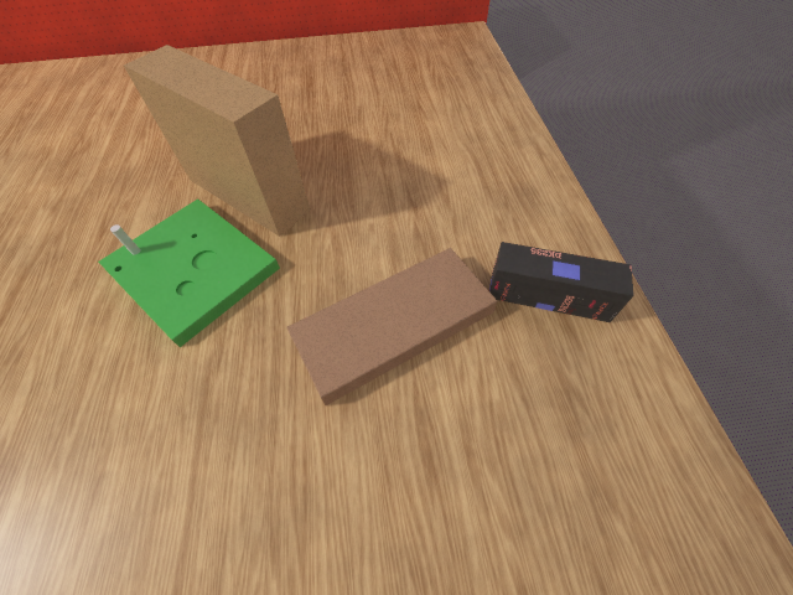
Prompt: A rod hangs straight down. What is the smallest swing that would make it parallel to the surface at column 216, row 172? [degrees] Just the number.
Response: 0

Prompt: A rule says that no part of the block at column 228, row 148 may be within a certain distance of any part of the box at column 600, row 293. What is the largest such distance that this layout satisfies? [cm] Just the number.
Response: 21.2

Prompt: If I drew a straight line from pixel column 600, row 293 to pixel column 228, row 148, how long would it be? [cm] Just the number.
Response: 34.3

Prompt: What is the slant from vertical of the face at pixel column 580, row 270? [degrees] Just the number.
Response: 90

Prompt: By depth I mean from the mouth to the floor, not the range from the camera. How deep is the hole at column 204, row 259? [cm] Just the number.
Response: 0.3

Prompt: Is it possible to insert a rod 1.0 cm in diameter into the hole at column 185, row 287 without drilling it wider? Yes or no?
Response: yes

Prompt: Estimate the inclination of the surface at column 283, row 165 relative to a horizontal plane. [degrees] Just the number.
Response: 90

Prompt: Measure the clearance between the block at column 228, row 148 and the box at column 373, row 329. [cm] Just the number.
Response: 12.2

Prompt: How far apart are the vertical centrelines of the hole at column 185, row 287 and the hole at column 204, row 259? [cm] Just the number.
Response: 3.5

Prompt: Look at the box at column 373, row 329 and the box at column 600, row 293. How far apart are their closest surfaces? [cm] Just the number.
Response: 0.6

